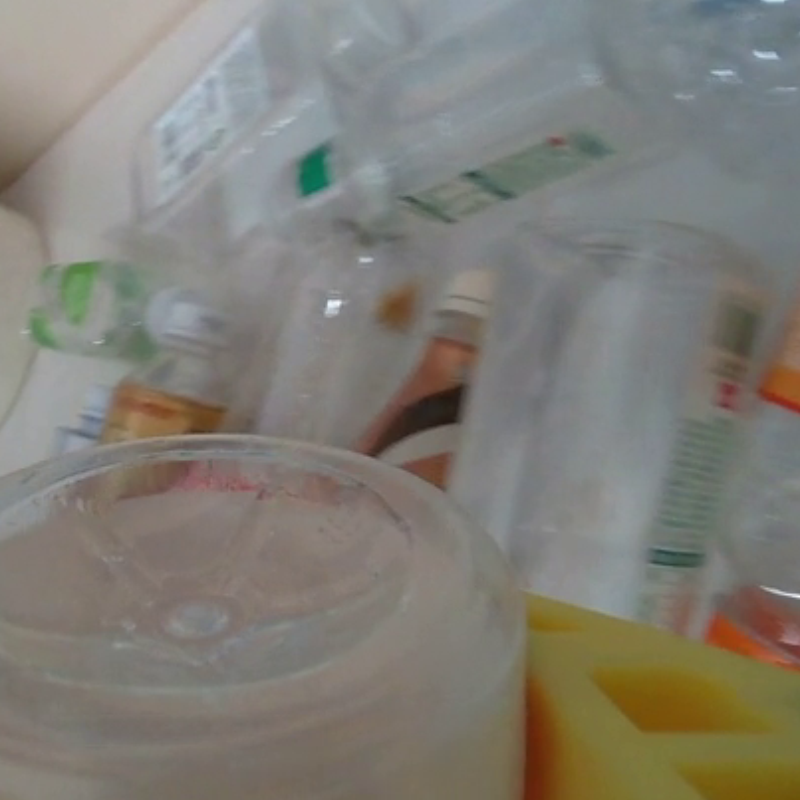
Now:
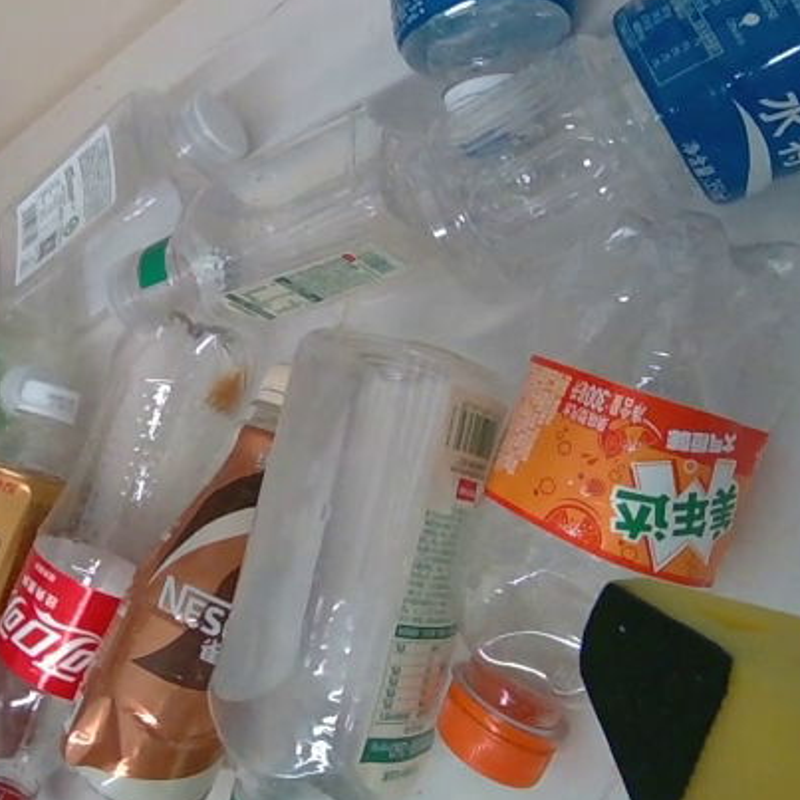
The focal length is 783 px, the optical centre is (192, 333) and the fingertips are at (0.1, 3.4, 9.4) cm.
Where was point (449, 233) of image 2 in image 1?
[697, 96]
